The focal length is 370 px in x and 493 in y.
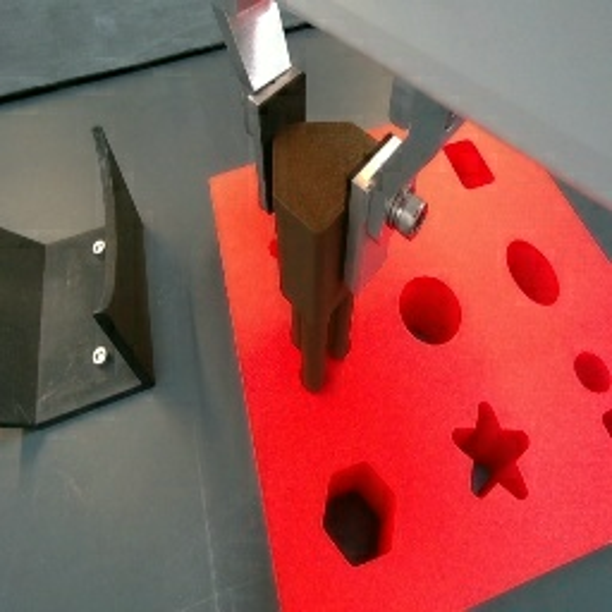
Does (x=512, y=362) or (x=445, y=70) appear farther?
(x=512, y=362)

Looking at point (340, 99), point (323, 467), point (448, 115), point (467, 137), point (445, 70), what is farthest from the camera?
point (340, 99)

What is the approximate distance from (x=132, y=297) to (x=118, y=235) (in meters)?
0.032

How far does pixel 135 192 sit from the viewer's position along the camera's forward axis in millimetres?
333

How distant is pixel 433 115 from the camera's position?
96mm

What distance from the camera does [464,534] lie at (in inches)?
6.63

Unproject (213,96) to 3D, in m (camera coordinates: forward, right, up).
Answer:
(0.384, -0.088, 0.162)

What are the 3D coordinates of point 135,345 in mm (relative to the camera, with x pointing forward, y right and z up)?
(232, -102, -19)

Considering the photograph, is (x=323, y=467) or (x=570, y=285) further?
(x=570, y=285)

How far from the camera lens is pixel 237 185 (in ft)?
0.857

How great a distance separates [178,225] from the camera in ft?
1.035

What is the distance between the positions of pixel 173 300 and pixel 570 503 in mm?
260

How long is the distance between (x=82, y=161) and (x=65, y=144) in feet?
0.095

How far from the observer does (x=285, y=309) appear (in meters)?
0.219

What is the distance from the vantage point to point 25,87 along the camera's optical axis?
1.288ft

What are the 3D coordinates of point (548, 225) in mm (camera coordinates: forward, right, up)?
(239, 161, 39)

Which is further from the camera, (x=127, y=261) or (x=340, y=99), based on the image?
(x=340, y=99)

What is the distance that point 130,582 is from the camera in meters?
0.209

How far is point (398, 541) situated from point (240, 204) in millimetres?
179

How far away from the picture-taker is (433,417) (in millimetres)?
191

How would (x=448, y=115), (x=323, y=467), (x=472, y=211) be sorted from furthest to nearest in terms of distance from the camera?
(x=472, y=211), (x=323, y=467), (x=448, y=115)

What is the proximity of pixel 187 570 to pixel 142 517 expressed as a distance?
38mm

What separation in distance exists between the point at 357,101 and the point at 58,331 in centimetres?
30.5
